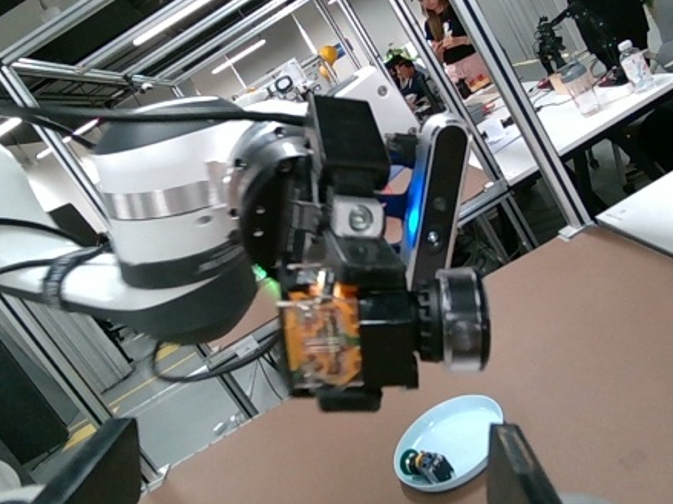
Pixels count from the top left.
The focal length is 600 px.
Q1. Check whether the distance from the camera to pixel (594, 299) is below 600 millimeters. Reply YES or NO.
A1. NO

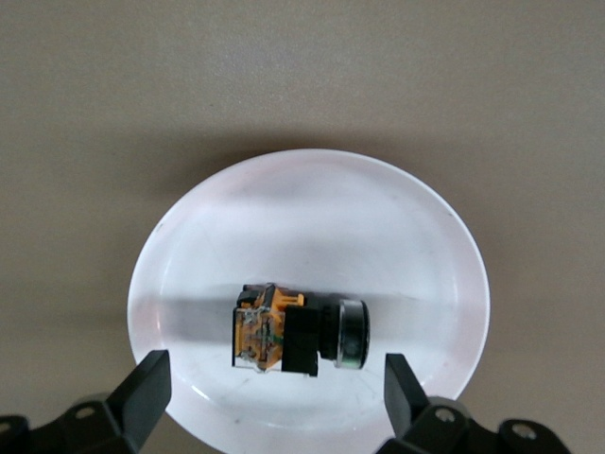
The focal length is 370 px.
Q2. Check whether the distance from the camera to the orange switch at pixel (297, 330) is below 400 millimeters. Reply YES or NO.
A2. YES

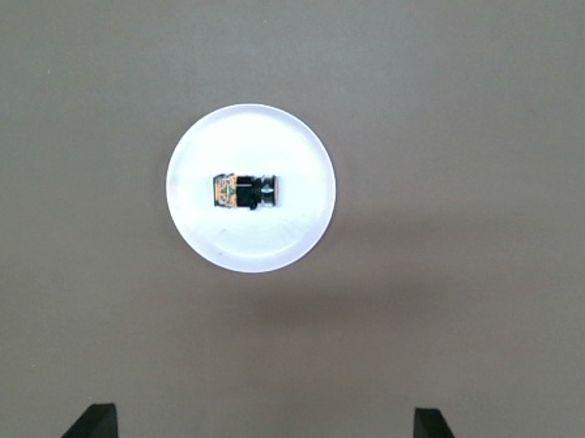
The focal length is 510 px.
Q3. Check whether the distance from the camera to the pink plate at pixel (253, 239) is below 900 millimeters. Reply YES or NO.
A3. YES

